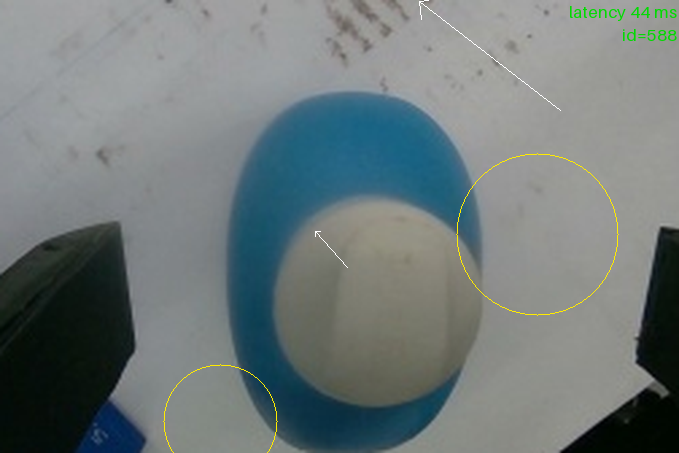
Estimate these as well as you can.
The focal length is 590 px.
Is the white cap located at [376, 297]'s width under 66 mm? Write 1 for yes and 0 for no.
1

